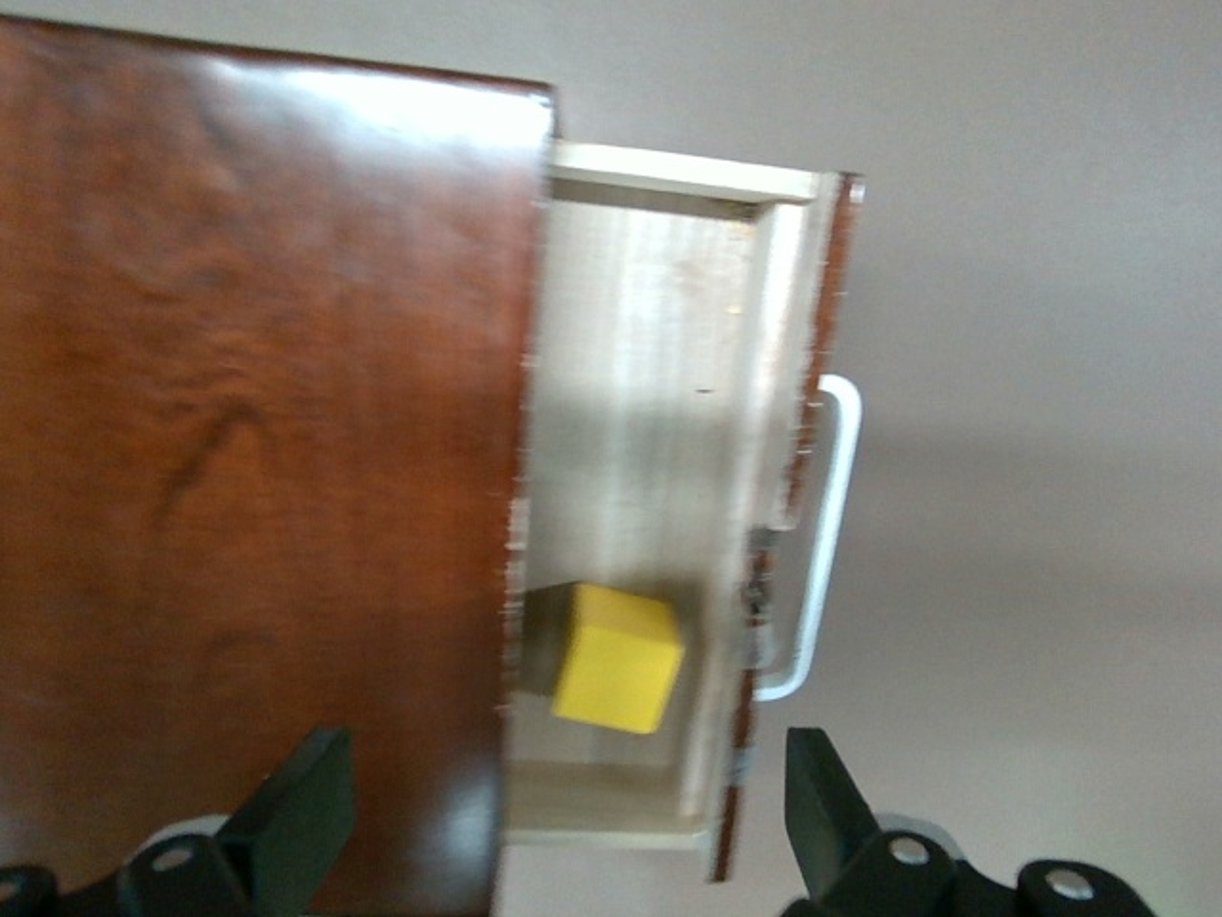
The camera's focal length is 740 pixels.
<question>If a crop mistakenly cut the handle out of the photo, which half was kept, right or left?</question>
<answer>left</answer>
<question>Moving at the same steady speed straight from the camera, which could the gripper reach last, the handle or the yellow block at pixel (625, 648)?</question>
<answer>the handle</answer>
